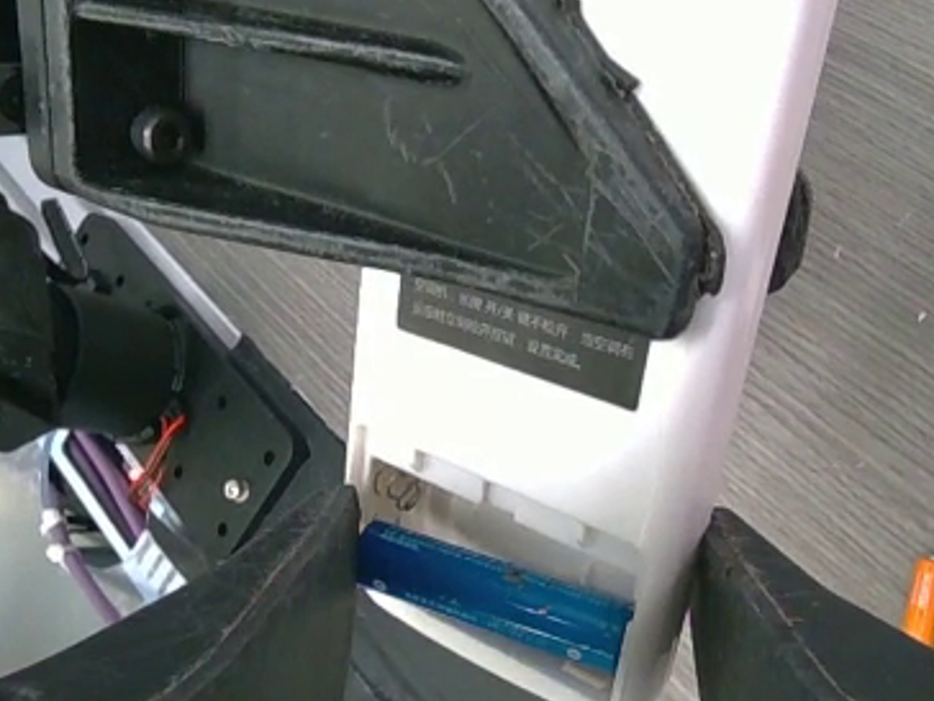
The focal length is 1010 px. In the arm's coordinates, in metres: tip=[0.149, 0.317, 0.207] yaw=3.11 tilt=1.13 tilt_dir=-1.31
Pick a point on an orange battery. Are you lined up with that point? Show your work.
Orange battery: at (922, 599)
Spot straight below the gripper: (523, 521)
Error right in the image ≈ 0.021 m
Error up in the image ≈ -0.014 m
Image right, in the arm's axes = (cos(yaw), sin(yaw)) = (cos(3.11), sin(3.11)) = (-1.000, 0.032)
Image up, in the arm's axes = (-sin(yaw), cos(yaw)) = (-0.032, -1.000)
Move = error right × image right + error up × image up = 0.021 × (-1.000, 0.032) + (-0.014) × (-0.032, -1.000) = (-0.021, 0.015) m
New position = tip + move = (0.149, 0.317) + (-0.021, 0.015) = (0.128, 0.332) m
Distance to move = √((-0.021)² + 0.015²) = 0.026 m
Lined up (within 0.02 m)? 0.026 ≥ 0.02, so no
